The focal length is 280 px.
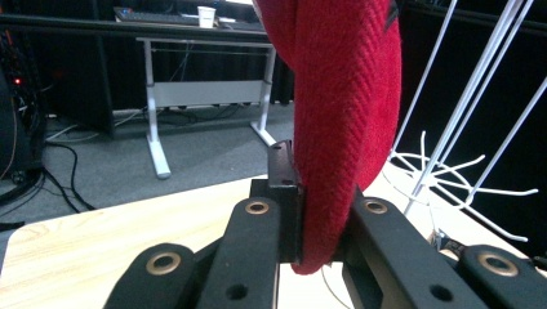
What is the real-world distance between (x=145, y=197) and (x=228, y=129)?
0.867m

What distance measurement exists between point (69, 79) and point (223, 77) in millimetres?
937

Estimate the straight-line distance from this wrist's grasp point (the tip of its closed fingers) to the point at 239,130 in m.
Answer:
1.960

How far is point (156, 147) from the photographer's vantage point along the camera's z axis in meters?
1.649

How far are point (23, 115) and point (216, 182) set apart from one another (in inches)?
38.39

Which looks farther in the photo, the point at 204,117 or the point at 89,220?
the point at 204,117

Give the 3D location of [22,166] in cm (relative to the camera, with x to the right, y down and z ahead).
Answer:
(-111.4, 5.6, 123.6)

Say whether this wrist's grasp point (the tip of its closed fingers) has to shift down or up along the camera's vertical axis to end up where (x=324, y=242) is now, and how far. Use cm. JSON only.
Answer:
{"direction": "down", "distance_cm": 1.9}

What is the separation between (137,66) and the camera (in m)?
1.826

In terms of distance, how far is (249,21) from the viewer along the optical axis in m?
1.634

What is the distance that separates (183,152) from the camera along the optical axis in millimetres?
1705

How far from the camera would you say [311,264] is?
3.40 inches

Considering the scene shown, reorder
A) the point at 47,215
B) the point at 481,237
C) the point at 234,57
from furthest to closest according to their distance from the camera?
the point at 234,57 > the point at 47,215 > the point at 481,237

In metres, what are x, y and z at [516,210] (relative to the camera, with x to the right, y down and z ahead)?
(0.867, 0.200, 0.982)

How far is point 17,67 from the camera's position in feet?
4.667

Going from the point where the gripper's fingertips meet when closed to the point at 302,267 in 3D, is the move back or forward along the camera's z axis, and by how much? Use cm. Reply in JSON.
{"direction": "back", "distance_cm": 2.4}

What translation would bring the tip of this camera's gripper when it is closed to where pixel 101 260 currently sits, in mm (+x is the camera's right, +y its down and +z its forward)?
(-252, 144, 279)

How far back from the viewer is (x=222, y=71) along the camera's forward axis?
2003 millimetres

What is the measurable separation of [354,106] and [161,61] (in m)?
1.879

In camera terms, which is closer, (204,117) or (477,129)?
(477,129)

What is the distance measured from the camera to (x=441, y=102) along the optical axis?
1.191 meters

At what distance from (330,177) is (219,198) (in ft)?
1.593

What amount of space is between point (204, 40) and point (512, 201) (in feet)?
4.138

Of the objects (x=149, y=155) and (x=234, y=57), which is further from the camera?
(x=234, y=57)

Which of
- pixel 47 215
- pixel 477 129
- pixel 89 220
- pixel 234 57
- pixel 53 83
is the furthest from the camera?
pixel 234 57

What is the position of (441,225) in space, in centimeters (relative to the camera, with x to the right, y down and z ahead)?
(35.0, 14.8, 57.2)

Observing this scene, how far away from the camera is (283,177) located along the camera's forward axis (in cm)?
8.5
